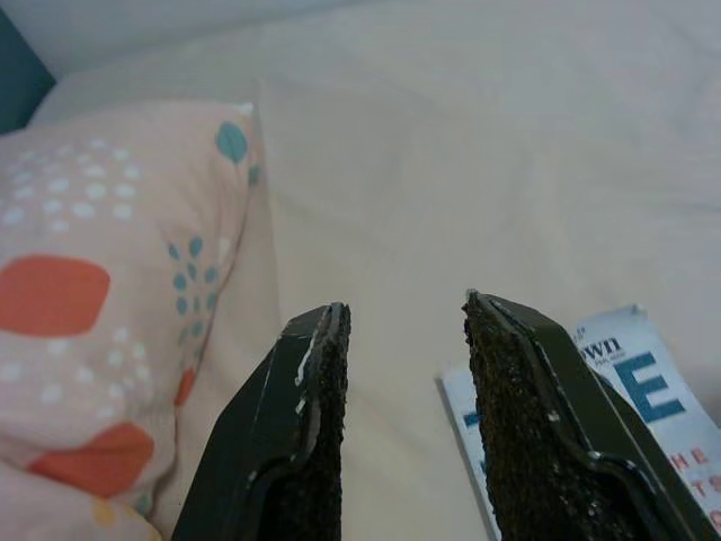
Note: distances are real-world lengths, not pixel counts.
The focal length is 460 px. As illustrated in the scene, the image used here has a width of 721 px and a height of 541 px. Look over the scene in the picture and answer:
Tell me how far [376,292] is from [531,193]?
175mm

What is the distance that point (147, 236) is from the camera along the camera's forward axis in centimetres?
31.7

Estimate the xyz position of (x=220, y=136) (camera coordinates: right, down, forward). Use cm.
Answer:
(-13.2, -13.3, 43.0)

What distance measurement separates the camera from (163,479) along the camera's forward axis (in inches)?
13.13

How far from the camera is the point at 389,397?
0.333 meters

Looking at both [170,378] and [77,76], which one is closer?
[170,378]

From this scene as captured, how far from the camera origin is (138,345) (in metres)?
0.273

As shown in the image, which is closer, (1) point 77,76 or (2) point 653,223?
(2) point 653,223

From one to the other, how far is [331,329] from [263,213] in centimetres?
40.2

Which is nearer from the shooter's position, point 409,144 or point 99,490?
point 99,490

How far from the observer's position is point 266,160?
0.520 meters

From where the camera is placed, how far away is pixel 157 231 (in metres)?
0.326

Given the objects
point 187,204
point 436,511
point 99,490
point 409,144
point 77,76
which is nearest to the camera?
point 99,490

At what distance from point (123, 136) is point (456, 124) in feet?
1.090

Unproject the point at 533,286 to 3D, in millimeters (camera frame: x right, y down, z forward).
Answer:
(139, 8, 361)

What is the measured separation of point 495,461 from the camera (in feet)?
0.291

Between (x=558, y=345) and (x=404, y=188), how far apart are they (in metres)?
0.394

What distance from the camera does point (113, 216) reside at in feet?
1.025

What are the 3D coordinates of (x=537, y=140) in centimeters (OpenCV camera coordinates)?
(18.4, -14.1, 46.3)

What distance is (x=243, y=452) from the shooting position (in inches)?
2.46

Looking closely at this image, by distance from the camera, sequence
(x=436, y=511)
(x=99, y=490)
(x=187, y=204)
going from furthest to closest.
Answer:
(x=187, y=204)
(x=436, y=511)
(x=99, y=490)

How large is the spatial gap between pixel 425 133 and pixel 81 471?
43.0cm

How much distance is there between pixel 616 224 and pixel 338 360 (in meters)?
0.375
